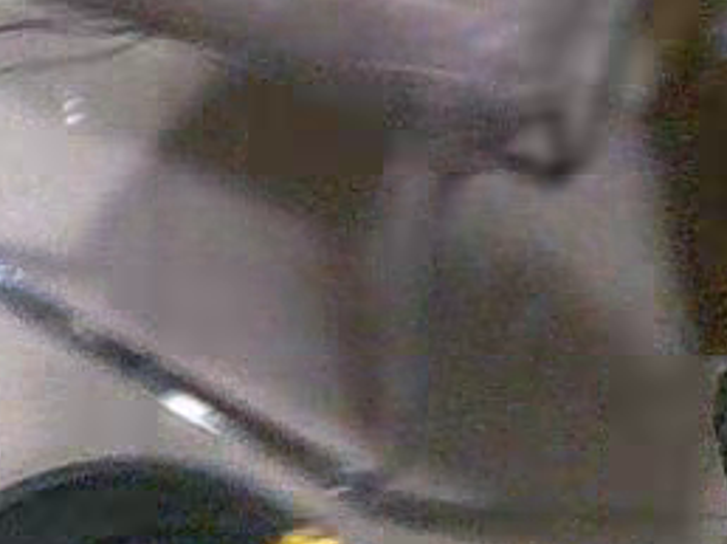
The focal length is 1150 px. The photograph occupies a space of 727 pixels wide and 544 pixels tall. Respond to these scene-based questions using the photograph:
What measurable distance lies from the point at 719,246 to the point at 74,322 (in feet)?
1.608

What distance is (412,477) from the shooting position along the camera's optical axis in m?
0.819

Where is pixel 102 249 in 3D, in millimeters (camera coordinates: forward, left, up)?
(898, 208, 17)

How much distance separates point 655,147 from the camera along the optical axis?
1.002m

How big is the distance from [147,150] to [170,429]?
26.3 centimetres

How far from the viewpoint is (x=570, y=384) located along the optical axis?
873 mm

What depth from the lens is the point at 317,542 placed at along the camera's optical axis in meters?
0.517

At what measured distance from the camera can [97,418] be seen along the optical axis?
32.01 inches

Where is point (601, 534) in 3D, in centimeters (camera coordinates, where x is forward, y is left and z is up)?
(81.3, -16.6, -18.4)

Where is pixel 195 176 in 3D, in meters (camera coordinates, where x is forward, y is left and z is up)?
(0.947, 0.140, 0.079)

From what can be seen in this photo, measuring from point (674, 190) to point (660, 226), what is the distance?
32 millimetres

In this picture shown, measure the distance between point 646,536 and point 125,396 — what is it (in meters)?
0.384

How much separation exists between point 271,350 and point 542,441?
210mm

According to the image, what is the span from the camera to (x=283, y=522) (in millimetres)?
540

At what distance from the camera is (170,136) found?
0.968 m

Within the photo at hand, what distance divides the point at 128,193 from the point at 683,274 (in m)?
0.452

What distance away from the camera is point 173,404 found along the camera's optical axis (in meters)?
0.825

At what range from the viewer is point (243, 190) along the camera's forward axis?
94.2 cm
